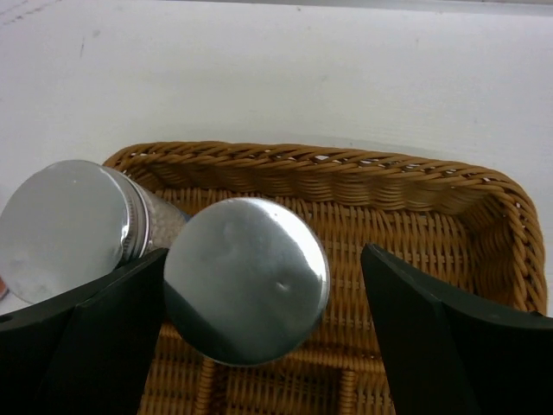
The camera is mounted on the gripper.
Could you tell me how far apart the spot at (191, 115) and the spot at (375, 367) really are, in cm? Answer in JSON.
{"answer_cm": 26}
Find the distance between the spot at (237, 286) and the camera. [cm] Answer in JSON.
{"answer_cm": 11}
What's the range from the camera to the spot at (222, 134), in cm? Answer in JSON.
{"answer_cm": 31}
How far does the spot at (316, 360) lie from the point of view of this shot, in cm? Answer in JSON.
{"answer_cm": 19}
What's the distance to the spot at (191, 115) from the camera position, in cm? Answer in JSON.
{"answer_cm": 31}
